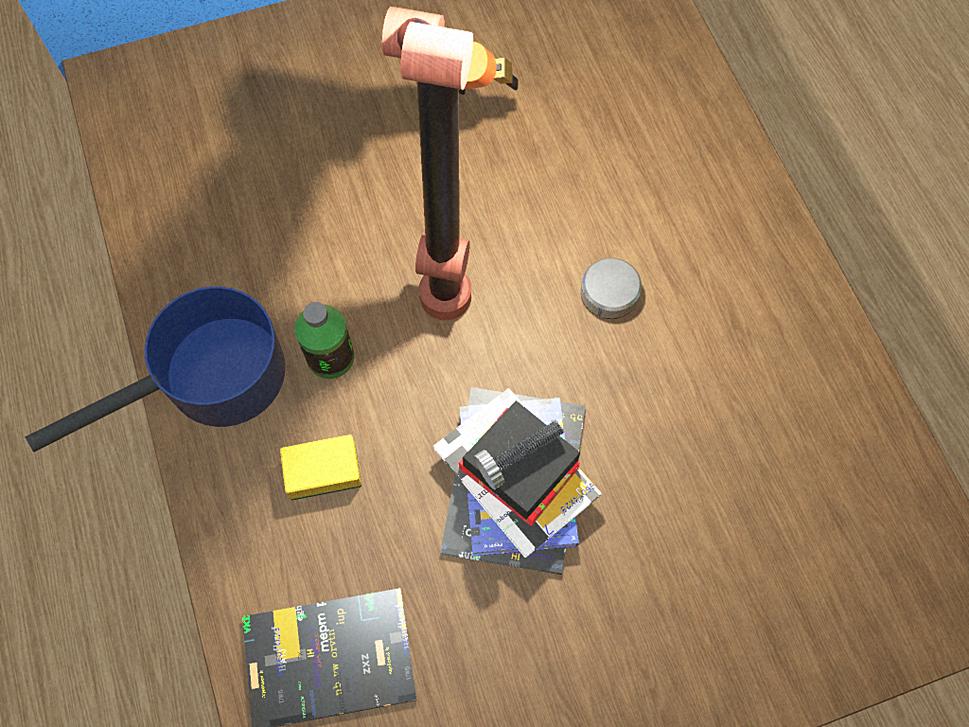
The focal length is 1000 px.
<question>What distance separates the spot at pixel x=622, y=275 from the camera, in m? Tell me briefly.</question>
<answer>That's 1.43 m.</answer>
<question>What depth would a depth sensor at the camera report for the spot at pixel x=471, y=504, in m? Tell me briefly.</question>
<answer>About 1.31 m.</answer>
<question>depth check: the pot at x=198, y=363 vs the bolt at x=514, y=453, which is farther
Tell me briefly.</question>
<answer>Probably the pot.</answer>
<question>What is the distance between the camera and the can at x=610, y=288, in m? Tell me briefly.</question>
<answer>Maybe 1.42 m.</answer>
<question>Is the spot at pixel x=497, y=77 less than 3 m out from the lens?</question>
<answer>Yes</answer>
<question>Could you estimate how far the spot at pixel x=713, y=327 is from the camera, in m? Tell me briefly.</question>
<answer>Estimated at 1.44 m.</answer>
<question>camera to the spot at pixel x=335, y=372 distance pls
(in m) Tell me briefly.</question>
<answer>I'd estimate 1.39 m.</answer>
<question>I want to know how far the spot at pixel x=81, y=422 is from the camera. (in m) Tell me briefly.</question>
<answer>Around 1.26 m.</answer>
